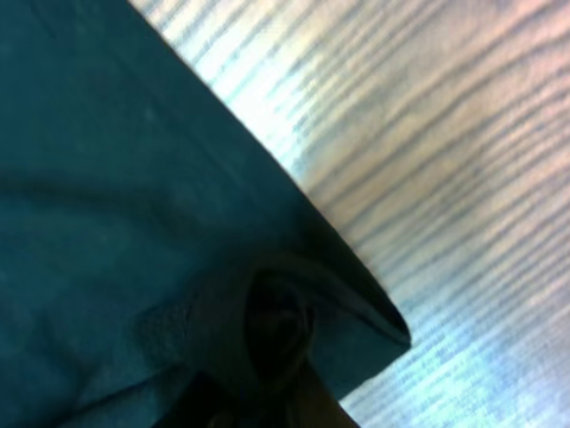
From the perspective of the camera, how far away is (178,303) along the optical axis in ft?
0.55

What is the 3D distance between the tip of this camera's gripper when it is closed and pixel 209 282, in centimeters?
7.5

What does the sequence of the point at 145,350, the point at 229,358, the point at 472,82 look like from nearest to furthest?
the point at 229,358 < the point at 472,82 < the point at 145,350

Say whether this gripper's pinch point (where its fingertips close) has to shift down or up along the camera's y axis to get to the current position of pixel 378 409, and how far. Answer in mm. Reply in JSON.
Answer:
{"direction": "down", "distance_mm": 49}

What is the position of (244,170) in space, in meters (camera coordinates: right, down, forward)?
(-0.017, -0.018, 0.158)

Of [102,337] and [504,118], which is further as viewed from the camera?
[102,337]

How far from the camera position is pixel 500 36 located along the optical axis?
0.475 feet

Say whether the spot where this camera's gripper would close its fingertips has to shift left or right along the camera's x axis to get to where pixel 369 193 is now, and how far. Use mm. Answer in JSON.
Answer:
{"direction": "right", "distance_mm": 41}

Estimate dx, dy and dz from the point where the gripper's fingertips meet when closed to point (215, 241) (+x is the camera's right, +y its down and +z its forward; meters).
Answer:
(-0.022, -0.023, 0.069)

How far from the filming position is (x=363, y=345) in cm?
16.3

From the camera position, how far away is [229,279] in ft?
0.54

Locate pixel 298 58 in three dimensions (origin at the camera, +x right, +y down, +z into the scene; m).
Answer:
(0.005, -0.060, 0.149)

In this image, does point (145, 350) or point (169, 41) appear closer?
point (169, 41)

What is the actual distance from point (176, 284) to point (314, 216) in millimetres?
67

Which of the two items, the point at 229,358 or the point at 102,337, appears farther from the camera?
the point at 102,337

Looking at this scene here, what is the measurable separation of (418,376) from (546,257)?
0.225 feet

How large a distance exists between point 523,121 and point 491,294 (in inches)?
2.63

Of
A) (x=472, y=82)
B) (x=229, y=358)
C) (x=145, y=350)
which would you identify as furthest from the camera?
(x=145, y=350)

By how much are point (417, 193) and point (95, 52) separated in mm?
141

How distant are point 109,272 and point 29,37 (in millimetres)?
105

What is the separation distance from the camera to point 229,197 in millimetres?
160

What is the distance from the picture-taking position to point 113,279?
167 mm

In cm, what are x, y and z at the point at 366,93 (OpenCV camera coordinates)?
(3.1, -4.6, 14.9)

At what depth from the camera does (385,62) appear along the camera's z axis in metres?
0.15

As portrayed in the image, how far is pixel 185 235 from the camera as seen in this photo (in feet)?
0.54

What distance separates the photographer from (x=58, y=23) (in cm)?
14.9

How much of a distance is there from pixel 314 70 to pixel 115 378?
0.16 m
